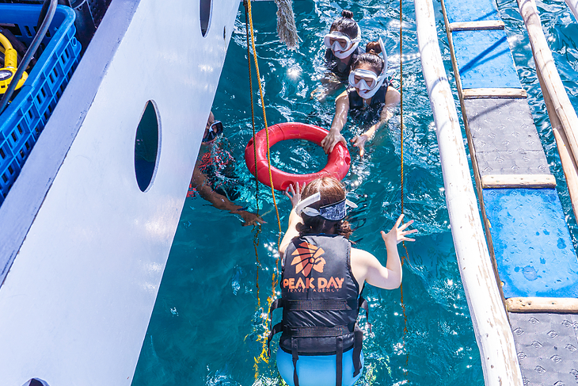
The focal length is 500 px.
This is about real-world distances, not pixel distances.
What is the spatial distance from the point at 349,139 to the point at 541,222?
2.37 metres

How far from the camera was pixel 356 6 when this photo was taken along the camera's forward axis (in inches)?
277

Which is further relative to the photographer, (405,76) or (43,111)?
(405,76)

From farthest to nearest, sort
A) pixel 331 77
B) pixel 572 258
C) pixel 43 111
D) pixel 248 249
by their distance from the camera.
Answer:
pixel 331 77 → pixel 248 249 → pixel 572 258 → pixel 43 111

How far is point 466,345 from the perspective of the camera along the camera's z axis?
12.9ft

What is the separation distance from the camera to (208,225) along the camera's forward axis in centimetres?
482

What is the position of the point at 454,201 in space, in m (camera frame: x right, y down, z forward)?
(0.96, 0.05, 2.87)

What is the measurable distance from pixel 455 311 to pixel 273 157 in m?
2.39

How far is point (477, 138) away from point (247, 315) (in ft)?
7.80

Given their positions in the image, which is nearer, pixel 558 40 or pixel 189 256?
pixel 189 256

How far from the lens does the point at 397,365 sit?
12.6 ft

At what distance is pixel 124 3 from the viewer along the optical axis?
2.92m

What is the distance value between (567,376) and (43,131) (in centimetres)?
296

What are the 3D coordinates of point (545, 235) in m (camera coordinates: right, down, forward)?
(1.76, 0.29, 3.35)

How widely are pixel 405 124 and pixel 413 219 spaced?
1.30 meters

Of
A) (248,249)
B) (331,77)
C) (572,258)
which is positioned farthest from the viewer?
(331,77)

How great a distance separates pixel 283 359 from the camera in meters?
3.21

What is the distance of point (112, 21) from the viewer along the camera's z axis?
2.82 metres

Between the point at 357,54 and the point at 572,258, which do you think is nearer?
the point at 572,258

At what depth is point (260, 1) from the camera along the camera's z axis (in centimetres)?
722

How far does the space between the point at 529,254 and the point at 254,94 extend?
3.78 m

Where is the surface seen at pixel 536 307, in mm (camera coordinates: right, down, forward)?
(1512, 701, 2974)

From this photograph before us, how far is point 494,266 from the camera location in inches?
128
